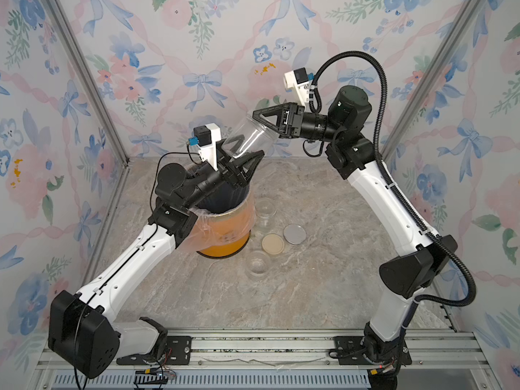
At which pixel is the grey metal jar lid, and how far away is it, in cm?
(293, 234), 99.2 cm
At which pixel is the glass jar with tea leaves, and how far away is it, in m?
(265, 208), 0.937 m
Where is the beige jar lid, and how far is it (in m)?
(272, 244), 0.958 m
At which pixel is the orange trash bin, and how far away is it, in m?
(228, 235), 0.822 m
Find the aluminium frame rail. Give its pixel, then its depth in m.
(215, 359), 0.750 m
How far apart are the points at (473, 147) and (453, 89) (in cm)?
21.0
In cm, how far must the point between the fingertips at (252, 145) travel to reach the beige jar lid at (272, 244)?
46.5
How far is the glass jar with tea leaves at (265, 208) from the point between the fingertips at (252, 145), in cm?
37.2
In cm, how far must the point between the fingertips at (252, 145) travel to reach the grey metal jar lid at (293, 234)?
49.6
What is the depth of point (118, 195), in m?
1.136
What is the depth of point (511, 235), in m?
0.668
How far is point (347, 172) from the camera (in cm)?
55.3
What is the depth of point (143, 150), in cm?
124.0
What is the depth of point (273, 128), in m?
0.558
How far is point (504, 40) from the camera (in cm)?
69.9
